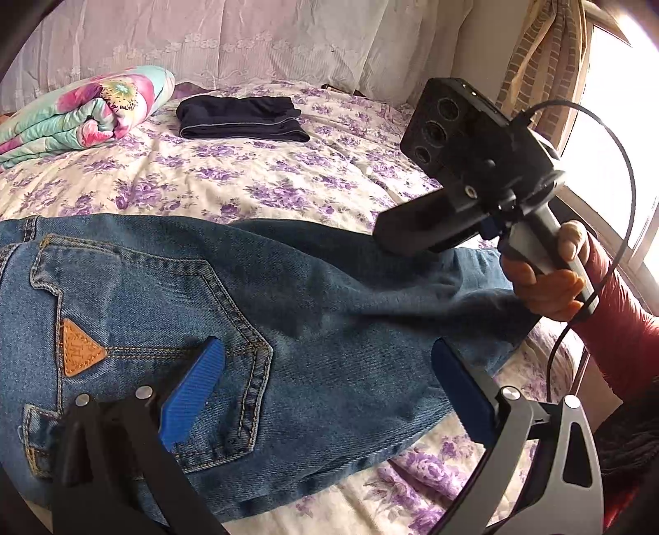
[request] At which pixel can you see the bed, and how far away, in inches?
[reply] 288,185, 11 in
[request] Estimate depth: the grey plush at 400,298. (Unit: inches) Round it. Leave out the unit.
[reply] Grey plush not found.
[request] Give me the depth of point 250,424. (Unit: inches) Round it. Leave out the unit.
[reply] 3
[request] camera to point 328,368 distance pls
(Unit: inches) Round it. Leave out the unit.
[reply] 4
